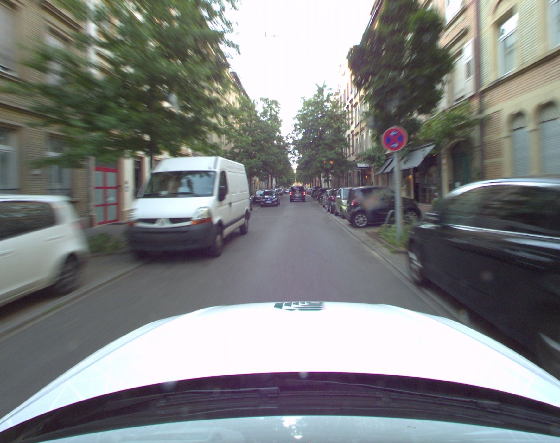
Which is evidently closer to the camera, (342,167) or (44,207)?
(44,207)

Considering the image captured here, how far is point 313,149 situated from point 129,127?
21325 millimetres

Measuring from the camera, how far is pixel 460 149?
41.9 ft

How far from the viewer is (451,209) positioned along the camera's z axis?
3.81 m

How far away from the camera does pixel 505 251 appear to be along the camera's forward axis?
8.38 ft

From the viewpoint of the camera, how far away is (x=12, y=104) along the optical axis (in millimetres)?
8974

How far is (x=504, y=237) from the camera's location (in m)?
2.66

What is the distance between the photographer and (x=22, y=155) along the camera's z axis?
9640 mm

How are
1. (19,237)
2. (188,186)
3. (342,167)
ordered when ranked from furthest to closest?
(342,167) > (188,186) > (19,237)

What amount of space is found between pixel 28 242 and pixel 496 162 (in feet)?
39.4

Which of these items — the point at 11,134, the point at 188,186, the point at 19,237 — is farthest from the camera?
the point at 11,134

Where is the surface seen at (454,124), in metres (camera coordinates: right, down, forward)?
(6.21, -3.40, 10.25)

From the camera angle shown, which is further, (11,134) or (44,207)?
(11,134)

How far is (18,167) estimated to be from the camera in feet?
31.4

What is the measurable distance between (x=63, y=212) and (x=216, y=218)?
2.87m

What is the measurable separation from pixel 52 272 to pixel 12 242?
0.78 meters

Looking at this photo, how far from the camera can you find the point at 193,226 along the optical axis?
6.59m

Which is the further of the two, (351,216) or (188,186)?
(351,216)

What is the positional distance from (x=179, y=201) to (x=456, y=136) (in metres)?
9.86

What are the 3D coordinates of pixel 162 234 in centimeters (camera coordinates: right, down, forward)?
(-240, 23, 656)

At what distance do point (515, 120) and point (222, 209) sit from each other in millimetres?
9136

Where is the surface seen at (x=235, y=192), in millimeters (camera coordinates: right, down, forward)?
(-1279, -859, 9019)

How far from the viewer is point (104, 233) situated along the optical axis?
7.99 meters
